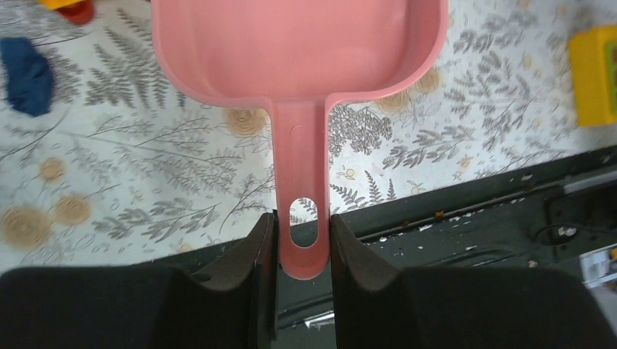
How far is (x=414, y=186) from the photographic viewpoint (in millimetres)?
326

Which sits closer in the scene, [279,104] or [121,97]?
[279,104]

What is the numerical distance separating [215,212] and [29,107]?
17.3 cm

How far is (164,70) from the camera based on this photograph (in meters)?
0.15

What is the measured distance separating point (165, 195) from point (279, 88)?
17.7 cm

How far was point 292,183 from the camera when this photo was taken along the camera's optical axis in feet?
0.46

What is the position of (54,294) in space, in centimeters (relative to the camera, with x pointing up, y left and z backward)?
(-1.2, 2.7, -3.3)

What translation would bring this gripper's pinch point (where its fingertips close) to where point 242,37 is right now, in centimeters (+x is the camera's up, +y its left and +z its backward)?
(9.6, 3.5, -2.1)

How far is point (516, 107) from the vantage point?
13.34 inches

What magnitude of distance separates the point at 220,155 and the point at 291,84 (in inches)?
5.75

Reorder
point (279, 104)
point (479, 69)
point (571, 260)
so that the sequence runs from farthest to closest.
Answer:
point (571, 260), point (479, 69), point (279, 104)

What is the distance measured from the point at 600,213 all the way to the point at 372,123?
0.29 meters

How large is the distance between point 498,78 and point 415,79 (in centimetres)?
25.7

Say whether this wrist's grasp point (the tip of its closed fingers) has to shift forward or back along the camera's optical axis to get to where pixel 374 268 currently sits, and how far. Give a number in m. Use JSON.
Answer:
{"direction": "back", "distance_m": 0.069}

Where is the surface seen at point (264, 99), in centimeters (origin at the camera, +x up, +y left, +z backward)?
(3.6, 2.1, -14.3)

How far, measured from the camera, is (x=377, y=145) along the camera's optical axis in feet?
1.04

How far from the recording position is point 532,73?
33.9cm

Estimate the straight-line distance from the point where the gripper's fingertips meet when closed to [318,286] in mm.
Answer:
190

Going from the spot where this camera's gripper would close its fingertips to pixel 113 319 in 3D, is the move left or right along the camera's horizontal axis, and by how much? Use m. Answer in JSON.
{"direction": "left", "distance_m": 0.017}

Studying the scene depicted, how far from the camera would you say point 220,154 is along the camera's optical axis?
0.961 feet

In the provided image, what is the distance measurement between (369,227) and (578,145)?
10.40 inches

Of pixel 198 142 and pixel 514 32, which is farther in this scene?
pixel 514 32

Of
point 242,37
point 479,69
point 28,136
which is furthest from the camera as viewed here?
point 479,69

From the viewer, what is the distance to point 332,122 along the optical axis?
0.31m

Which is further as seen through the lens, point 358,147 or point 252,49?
point 358,147

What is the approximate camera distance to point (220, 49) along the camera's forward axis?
169 mm

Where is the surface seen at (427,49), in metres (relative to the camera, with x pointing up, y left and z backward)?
(0.059, -0.054, -0.144)
